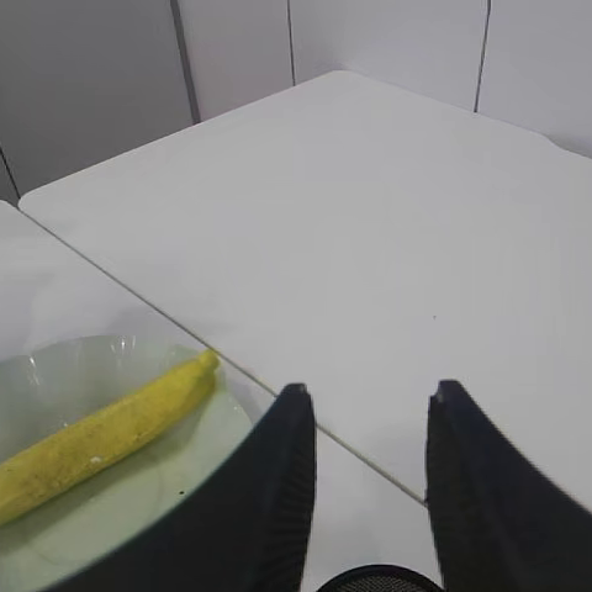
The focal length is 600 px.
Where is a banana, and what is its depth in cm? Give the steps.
Position in the image: (109, 434)
Edges: (83, 418), (109, 466)
Span in pixels = sqrt((109 - 83)^2 + (466 - 418)^2) = 55 px
Physical span: about 3.8 cm
Depth = focal length * physical span / span in pixels = 600 * 3.8 / 55 = 41.5 cm
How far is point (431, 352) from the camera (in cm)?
54.6
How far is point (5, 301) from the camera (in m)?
0.591
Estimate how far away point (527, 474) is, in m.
0.084
